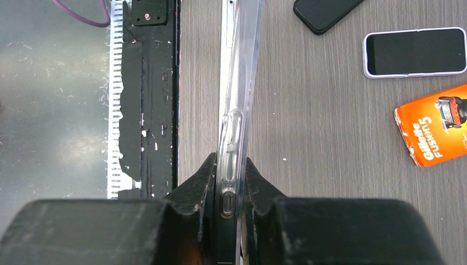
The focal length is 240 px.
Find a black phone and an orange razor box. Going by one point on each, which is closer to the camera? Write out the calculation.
Black phone: at (320, 13), depth ≈ 40.5 cm
Orange razor box: at (430, 118), depth ≈ 36.5 cm
Comparison: 36.5 < 40.5
Closer: orange razor box
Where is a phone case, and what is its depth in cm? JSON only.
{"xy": [441, 74], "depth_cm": 37.8}
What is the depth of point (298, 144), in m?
0.409
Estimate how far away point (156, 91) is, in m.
0.445
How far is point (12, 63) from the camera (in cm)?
48.5
